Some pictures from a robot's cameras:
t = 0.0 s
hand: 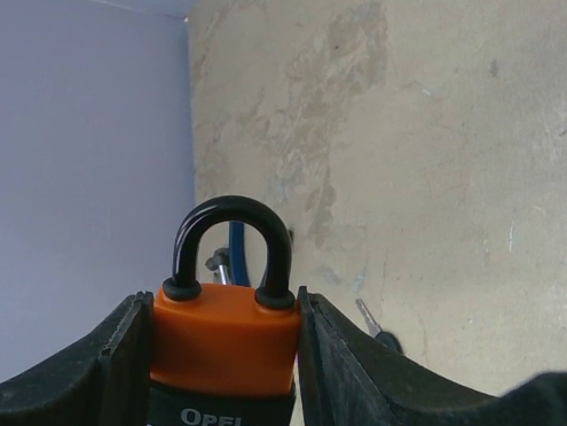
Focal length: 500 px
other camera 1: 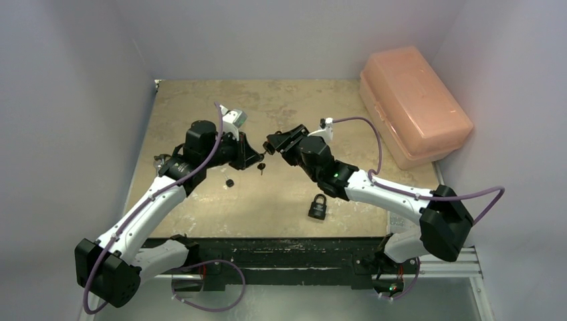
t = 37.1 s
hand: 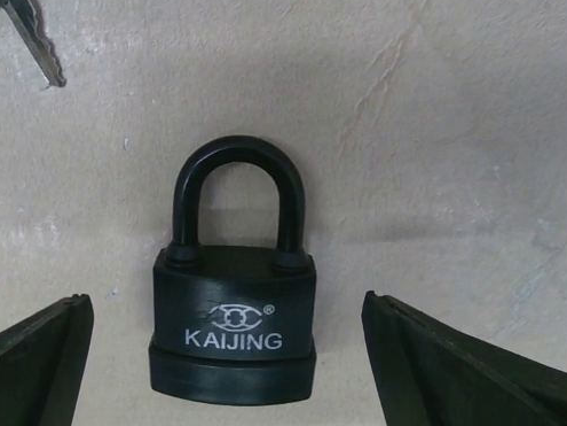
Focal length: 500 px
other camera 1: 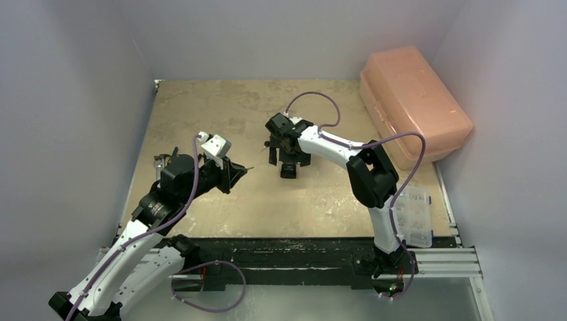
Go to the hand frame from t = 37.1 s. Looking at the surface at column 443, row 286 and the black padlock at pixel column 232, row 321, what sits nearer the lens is the black padlock at pixel column 232, row 321.
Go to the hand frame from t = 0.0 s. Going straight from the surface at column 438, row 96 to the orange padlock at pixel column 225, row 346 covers two hundred eighty-nine millimetres.
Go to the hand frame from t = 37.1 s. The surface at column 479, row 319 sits one hundred ninety-three millimetres from the camera.
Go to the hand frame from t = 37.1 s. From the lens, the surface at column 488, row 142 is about one hundred sixty-seven millimetres away.
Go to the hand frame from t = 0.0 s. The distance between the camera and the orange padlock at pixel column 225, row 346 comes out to one hundred thirty-three millimetres.
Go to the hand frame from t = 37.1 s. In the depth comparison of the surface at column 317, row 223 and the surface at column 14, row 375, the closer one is the surface at column 14, row 375.
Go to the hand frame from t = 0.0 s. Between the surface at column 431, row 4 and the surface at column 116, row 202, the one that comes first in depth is the surface at column 431, row 4.
